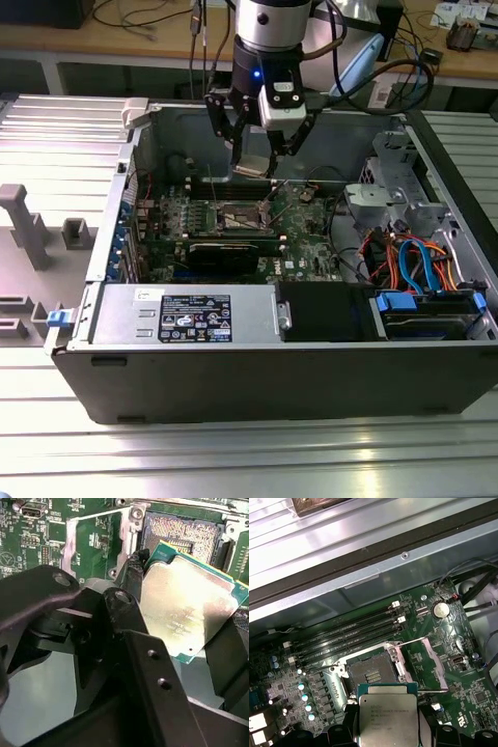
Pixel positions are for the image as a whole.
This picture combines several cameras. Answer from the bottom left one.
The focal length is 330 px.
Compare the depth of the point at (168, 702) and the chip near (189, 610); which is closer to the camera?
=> The point at (168, 702)
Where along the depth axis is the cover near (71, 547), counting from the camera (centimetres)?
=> 26.2cm
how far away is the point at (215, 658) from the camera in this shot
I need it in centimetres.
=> 14.1cm
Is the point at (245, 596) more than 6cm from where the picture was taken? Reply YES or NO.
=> YES
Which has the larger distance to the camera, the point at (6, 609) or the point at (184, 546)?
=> The point at (184, 546)
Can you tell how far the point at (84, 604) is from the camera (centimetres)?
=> 11.5cm
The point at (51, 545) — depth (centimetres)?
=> 26.3cm
